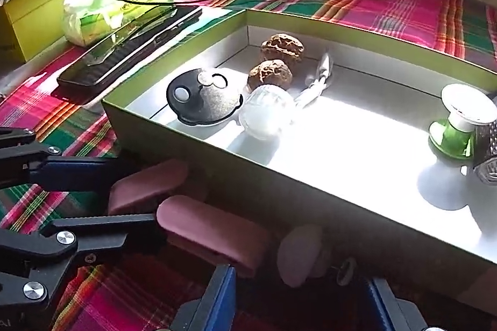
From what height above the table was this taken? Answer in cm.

Around 12.9 centimeters.

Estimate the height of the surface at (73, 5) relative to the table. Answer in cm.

Around 5.3 centimeters.

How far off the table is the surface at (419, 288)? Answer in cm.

Around 0.0 centimeters.

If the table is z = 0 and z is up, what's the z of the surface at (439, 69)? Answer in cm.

Around 2.4 centimeters.

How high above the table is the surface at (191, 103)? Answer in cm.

Around 2.0 centimeters.

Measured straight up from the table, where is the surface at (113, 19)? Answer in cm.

Around 2.0 centimeters.

